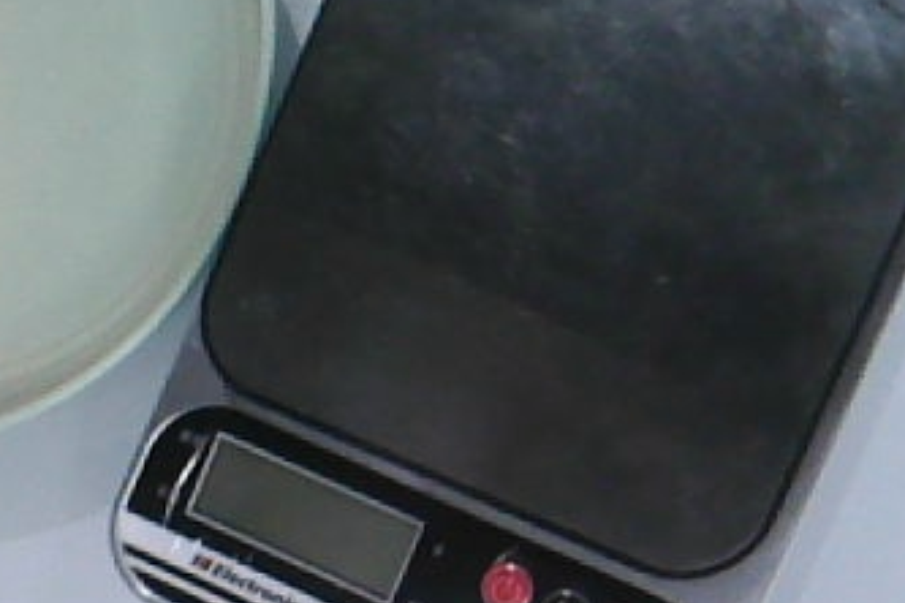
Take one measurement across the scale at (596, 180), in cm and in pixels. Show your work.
True size ≈ 13.8 cm
Opposite edges: (252, 176), (833, 420)
Size in the image = √((833 - 252)² + (420 - 176)²) = 630 px
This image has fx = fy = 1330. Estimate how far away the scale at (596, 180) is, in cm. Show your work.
Depth = focal length · true size / size in the image = 1330 · 13.8 / 630 = 29.1 cm
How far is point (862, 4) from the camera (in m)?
0.282
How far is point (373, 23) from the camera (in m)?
0.300
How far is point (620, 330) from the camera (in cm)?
28.7
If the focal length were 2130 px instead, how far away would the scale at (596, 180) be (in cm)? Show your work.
Depth = focal length · true size / size in the image = 2130 · 13.8 / 630 = 46.7 cm
